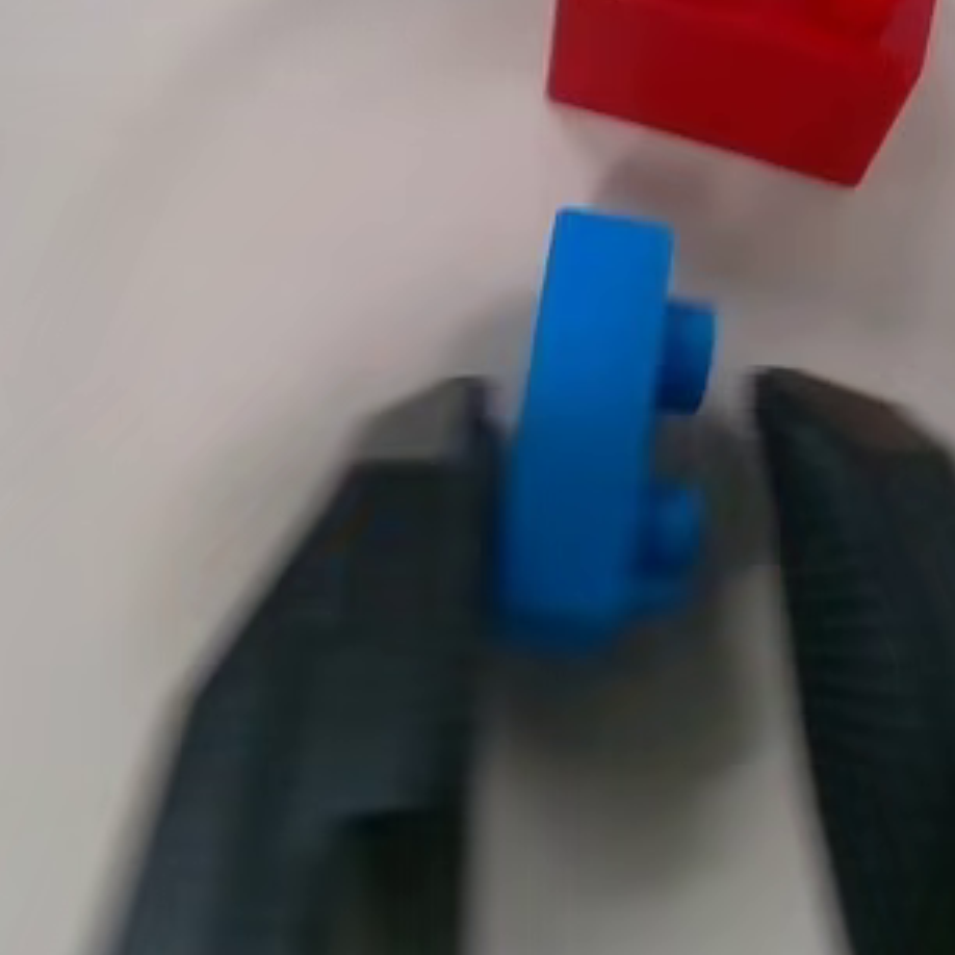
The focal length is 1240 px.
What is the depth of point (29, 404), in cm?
10.6
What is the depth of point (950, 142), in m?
0.12
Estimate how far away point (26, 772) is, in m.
0.10
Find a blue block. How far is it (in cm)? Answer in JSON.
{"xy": [594, 426], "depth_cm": 8.9}
